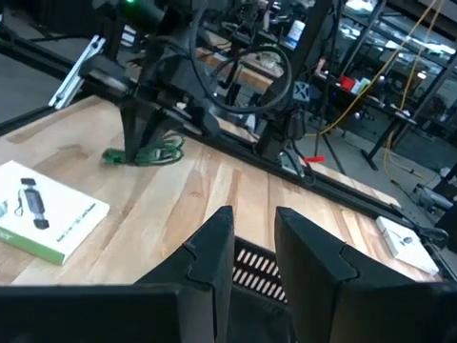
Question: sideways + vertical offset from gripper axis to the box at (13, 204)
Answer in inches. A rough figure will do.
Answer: 8 in to the left and 3 in down.

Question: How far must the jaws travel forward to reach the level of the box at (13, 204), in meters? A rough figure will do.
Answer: About 0.16 m.

